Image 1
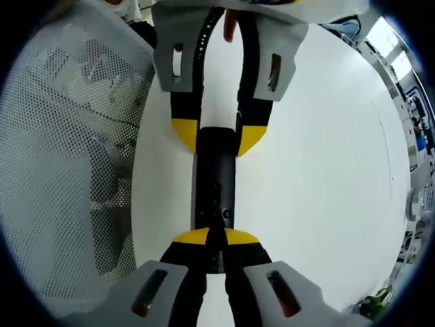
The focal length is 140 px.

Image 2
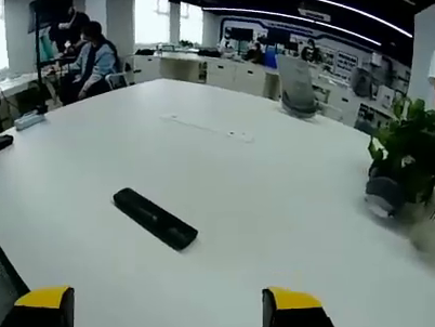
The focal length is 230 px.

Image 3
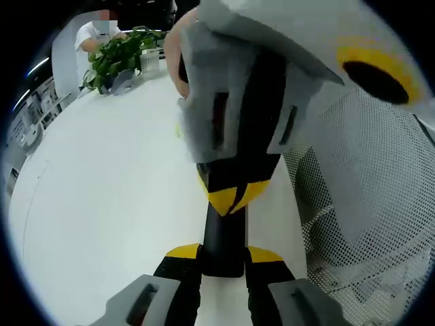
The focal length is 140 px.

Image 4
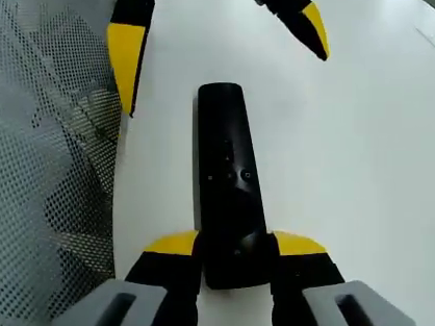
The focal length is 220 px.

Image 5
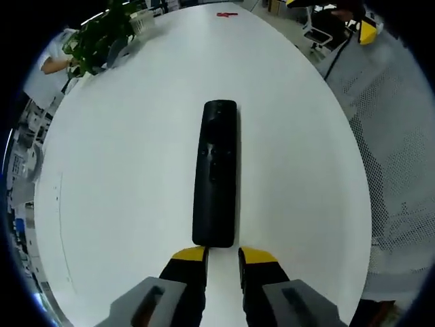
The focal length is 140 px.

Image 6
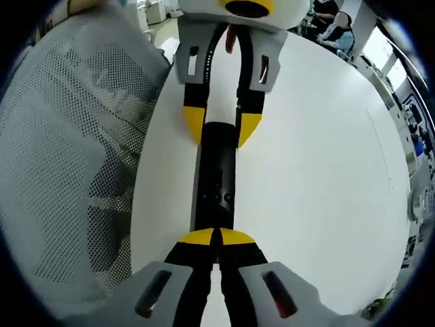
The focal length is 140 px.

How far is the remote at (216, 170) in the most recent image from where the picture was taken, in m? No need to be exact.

About 0.14 m

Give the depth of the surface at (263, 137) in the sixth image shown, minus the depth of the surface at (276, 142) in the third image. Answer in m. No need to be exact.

0.09 m

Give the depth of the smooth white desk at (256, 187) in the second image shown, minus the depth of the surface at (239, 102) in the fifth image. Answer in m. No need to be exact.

0.27 m

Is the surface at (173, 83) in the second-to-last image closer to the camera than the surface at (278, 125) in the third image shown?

No

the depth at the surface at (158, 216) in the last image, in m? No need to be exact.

About 0.14 m

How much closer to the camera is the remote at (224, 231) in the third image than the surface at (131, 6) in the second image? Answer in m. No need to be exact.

3.29 m

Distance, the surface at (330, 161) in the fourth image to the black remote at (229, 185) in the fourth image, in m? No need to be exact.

About 0.08 m

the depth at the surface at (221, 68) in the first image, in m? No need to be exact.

About 0.17 m

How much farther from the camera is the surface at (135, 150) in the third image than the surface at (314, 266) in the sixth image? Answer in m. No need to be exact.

0.07 m

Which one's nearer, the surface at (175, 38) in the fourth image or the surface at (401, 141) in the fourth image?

The surface at (401, 141) in the fourth image

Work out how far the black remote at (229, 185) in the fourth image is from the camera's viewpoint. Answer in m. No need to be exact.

About 0.13 m

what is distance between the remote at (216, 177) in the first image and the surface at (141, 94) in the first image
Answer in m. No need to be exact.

About 0.17 m

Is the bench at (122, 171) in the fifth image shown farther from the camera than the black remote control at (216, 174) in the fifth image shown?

Yes

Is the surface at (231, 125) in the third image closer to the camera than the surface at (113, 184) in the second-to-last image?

Yes

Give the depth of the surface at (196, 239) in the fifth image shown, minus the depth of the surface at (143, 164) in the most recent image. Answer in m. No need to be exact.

-0.04 m

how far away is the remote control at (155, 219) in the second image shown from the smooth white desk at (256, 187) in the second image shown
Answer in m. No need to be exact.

About 0.21 m

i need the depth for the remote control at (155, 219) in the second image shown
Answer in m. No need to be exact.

About 0.31 m

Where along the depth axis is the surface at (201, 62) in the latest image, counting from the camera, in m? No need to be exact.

About 0.10 m

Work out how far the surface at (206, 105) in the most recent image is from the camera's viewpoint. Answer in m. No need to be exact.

About 0.13 m

